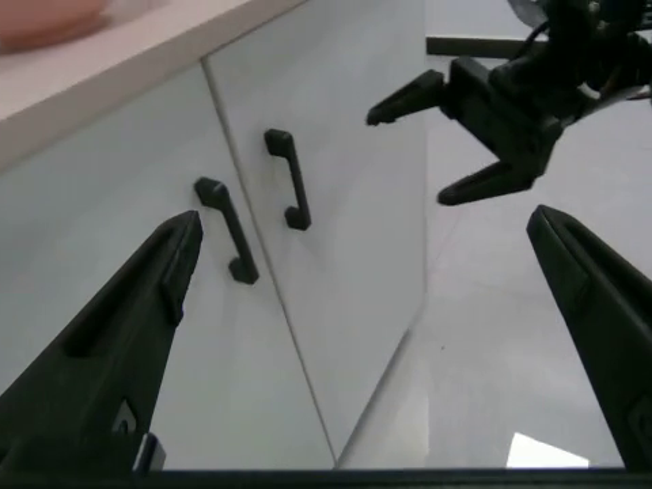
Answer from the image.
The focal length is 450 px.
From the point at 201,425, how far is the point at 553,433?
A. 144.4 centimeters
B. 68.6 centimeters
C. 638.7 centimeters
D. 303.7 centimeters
B. 68.6 centimeters
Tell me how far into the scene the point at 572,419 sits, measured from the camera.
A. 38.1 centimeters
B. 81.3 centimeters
B. 81.3 centimeters
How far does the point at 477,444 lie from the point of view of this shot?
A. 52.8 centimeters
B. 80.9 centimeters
B. 80.9 centimeters
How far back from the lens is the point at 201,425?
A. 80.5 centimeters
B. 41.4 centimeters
B. 41.4 centimeters
